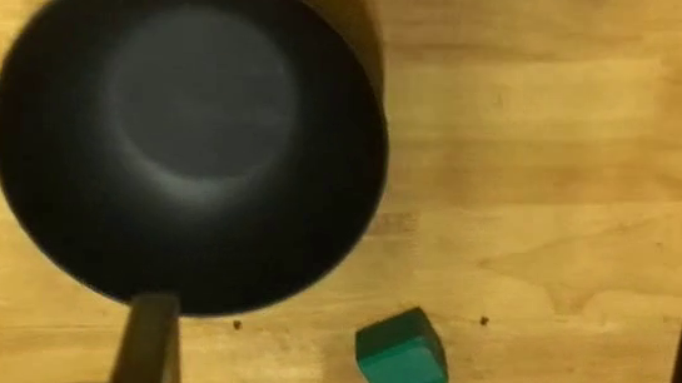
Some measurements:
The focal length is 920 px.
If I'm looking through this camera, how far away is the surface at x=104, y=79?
roughly 472 mm
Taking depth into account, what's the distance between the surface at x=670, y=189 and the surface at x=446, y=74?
roughly 146 mm
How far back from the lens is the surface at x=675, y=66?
roughly 489 mm
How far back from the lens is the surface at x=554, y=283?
roughly 560 mm
